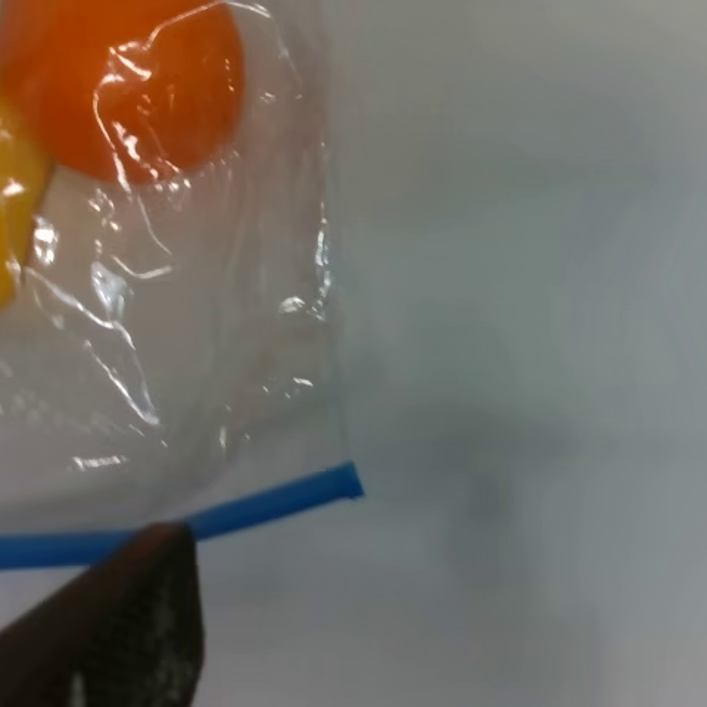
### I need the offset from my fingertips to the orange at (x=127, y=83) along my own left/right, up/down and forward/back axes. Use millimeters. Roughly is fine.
114 mm left; 46 mm up; 206 mm forward

